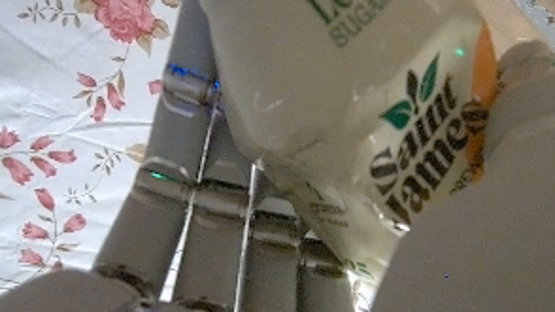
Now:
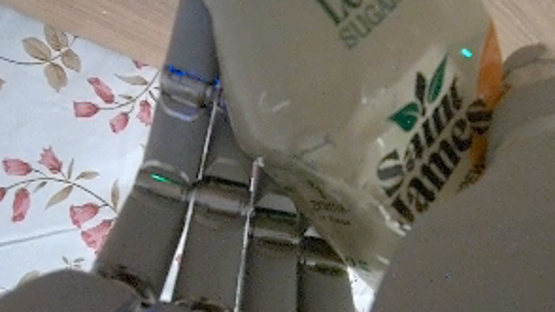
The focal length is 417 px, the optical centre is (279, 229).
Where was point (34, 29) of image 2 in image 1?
out of view
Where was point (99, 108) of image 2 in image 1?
hidden
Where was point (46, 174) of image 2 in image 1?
hidden
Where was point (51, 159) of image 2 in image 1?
hidden
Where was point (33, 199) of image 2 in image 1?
hidden
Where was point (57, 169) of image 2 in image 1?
hidden
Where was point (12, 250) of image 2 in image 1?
hidden
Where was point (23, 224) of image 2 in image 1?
hidden
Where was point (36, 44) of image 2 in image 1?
out of view
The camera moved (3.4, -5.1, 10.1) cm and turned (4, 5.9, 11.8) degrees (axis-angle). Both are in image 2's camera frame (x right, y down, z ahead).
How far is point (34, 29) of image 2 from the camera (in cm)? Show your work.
Same point in image 1: out of view, so can't triangulate
Depth by eye ≈ 33.8 cm
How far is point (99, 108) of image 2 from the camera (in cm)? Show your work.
Same point in image 1: hidden, so can't triangulate
Depth by eye ≈ 36.5 cm
